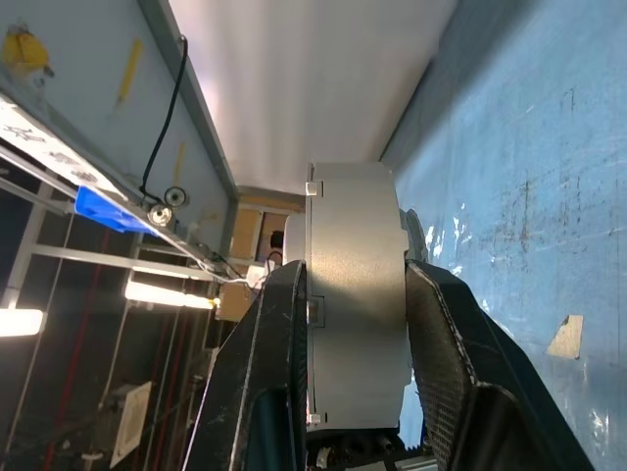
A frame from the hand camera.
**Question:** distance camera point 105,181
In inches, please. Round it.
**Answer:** Roughly 21 in.

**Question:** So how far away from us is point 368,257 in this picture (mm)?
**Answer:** That's 95 mm.

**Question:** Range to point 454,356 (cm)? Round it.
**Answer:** I'd say 7 cm.

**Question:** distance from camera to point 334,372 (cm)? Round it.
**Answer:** About 10 cm from the camera.

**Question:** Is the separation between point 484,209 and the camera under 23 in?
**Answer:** Yes

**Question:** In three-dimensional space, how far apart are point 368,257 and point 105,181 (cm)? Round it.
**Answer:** About 55 cm apart.

